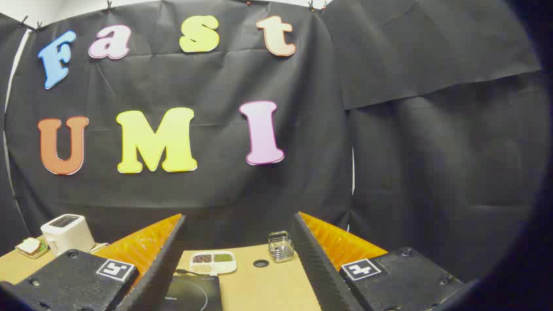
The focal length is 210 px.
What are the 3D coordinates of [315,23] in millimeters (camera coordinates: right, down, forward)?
(261, -822, 953)

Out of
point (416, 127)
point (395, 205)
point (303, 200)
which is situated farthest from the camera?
point (303, 200)

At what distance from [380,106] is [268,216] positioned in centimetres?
71.4

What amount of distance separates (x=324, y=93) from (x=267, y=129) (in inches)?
13.86

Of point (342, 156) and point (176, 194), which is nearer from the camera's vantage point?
point (176, 194)

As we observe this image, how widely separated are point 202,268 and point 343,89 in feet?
3.44

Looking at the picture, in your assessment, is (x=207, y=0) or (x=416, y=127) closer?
(x=416, y=127)

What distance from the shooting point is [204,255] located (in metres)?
0.66

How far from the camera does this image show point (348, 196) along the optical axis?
985 millimetres

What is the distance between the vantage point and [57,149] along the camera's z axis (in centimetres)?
55.7

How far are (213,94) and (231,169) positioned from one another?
0.38 metres

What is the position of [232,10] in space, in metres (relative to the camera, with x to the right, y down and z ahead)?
(-0.201, -0.891, 0.866)

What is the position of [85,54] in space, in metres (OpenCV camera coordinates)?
(-0.909, -0.548, 0.573)

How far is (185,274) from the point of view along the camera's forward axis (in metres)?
0.52

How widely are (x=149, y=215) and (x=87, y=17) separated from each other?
126.2 cm

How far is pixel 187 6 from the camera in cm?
78.3

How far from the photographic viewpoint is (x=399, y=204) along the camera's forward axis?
28.69 inches

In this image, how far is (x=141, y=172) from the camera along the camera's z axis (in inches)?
29.48

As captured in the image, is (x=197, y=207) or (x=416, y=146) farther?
(x=197, y=207)

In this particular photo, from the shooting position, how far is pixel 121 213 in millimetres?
710

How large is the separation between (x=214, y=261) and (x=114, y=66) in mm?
1052

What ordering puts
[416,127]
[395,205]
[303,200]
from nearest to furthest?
[416,127]
[395,205]
[303,200]

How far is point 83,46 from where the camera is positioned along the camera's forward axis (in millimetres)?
556
